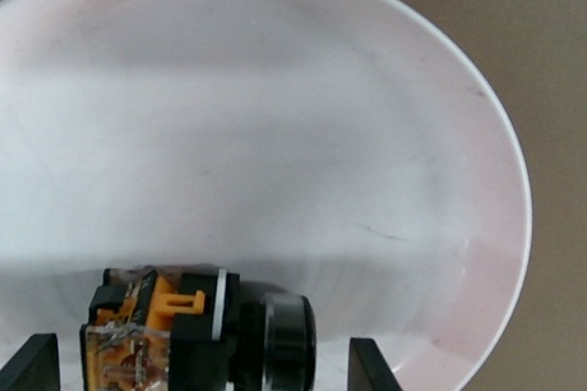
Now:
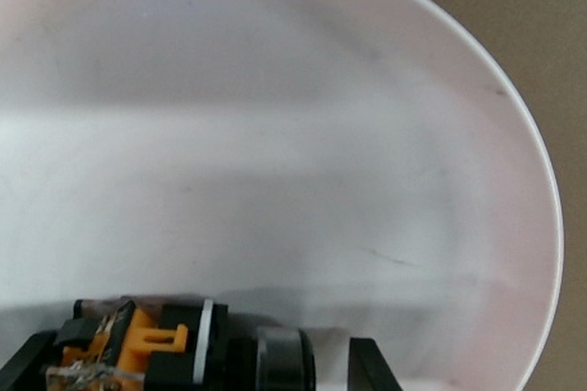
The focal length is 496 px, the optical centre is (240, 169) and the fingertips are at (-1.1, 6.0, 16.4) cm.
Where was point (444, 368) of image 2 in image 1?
[428, 329]
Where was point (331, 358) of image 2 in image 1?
[329, 319]
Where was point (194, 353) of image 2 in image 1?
[212, 314]
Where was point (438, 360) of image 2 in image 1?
[423, 323]
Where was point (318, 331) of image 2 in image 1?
[318, 296]
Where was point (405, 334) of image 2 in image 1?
[395, 300]
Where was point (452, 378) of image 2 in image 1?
[435, 338]
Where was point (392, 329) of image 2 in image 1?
[384, 296]
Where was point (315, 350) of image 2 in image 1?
[316, 314]
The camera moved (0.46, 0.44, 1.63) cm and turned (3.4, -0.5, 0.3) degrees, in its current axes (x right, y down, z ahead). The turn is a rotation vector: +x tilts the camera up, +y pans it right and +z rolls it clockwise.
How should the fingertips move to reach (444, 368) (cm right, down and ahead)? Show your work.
In image 1: (428, 329)
Lens distortion: small
With the camera's turn undone = (428, 329) rotated by (-3.4, 0.5, -0.3) degrees = (438, 362)
Parallax in x = 438 - 444 = -6 px, too small to triangulate
Depth by eye ~ 14.5 cm
Right of the camera = (x - centre x) * depth / focal length = (444 - 240) * 14.5 / 496 = 6.0 cm
Down from the camera = (y - centre y) * depth / focal length = (368 - 169) * 14.5 / 496 = 5.8 cm
From the fingertips = (right, down, depth) - fingertips = (6.0, 5.8, 14.5) - (-1.1, 6.0, 16.4) = (7.1, -0.2, -1.9) cm
Between the fingers? no
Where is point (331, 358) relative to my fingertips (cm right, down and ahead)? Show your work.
In image 1: (329, 319)
Lens distortion: small
With the camera's turn undone = (329, 319) rotated by (-3.4, 0.5, -0.3) degrees = (336, 352)
Parallax in y = 352 - 358 = -6 px, too small to triangulate
Depth by eye ~ 14.8 cm
Right of the camera = (x - centre x) * depth / focal length = (331 - 240) * 14.8 / 496 = 2.7 cm
Down from the camera = (y - centre y) * depth / focal length = (358 - 169) * 14.8 / 496 = 5.6 cm
From the fingertips = (right, down, depth) - fingertips = (2.7, 5.6, 14.8) - (-1.1, 6.0, 16.4) = (3.8, -0.4, -1.6) cm
Between the fingers? maybe
